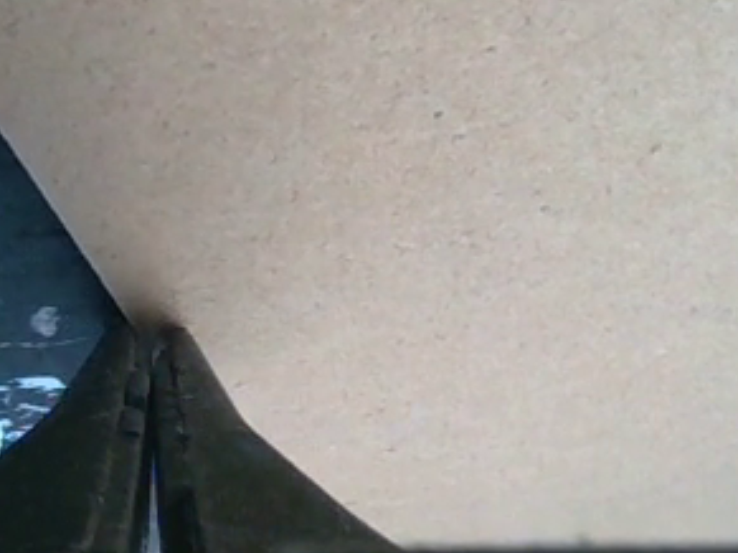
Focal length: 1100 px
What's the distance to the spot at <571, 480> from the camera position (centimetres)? 23.6 centimetres
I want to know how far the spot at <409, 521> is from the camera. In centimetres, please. 23.3 centimetres
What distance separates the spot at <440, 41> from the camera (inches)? 4.4 inches
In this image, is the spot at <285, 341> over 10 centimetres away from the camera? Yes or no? yes
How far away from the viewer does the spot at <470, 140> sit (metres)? 0.127 metres
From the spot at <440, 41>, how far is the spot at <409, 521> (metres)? 0.142 metres
